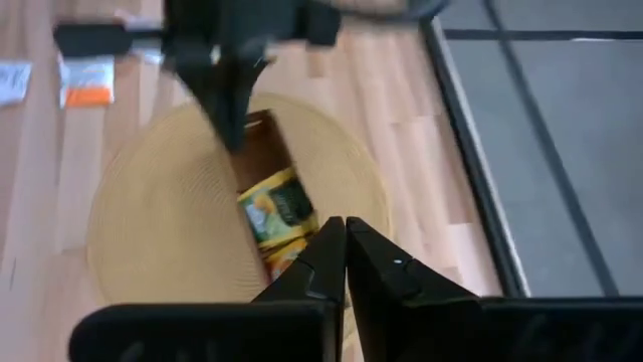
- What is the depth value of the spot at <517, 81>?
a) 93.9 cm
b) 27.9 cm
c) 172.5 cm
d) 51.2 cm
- c) 172.5 cm
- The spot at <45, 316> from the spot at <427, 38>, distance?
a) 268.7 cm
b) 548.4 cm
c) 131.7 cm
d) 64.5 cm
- d) 64.5 cm
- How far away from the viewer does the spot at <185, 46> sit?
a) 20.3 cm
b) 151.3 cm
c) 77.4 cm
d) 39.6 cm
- a) 20.3 cm
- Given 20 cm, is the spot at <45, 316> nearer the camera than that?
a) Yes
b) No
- b) No
